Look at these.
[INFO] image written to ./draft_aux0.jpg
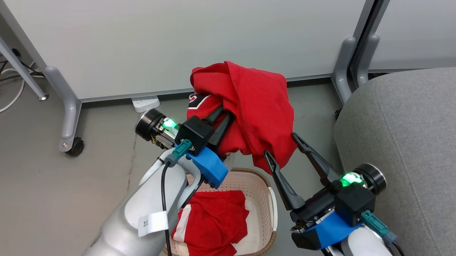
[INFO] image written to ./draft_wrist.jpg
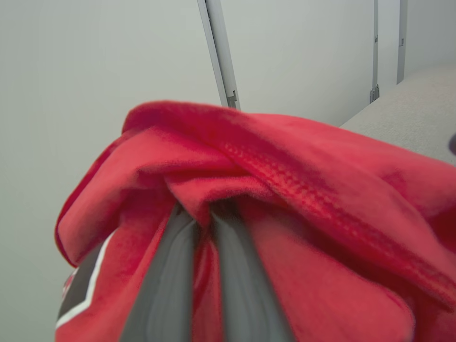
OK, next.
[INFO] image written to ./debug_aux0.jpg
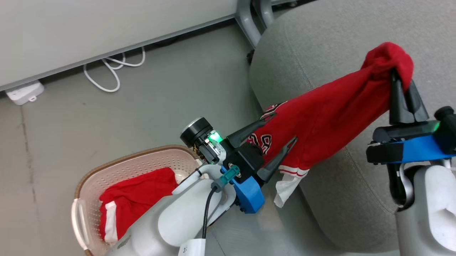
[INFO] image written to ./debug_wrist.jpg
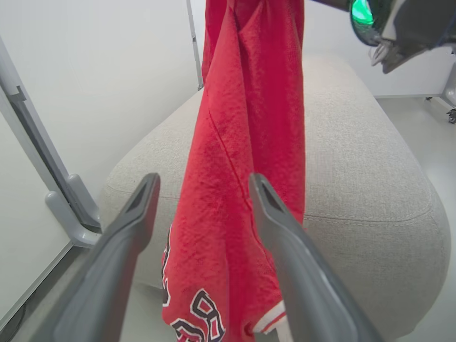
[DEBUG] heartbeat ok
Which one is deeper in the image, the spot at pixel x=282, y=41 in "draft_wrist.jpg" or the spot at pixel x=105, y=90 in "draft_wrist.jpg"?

the spot at pixel x=282, y=41 in "draft_wrist.jpg"

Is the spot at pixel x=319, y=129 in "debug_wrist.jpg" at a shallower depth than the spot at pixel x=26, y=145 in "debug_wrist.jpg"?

yes

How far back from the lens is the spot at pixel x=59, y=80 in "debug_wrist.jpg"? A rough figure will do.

56 centimeters

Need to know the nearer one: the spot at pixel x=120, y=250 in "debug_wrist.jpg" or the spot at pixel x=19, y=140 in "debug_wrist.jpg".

the spot at pixel x=120, y=250 in "debug_wrist.jpg"

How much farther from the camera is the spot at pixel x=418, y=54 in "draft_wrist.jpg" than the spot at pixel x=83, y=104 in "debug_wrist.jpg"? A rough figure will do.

58 centimeters

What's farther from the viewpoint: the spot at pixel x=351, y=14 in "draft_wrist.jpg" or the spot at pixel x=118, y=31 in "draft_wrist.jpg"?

the spot at pixel x=351, y=14 in "draft_wrist.jpg"

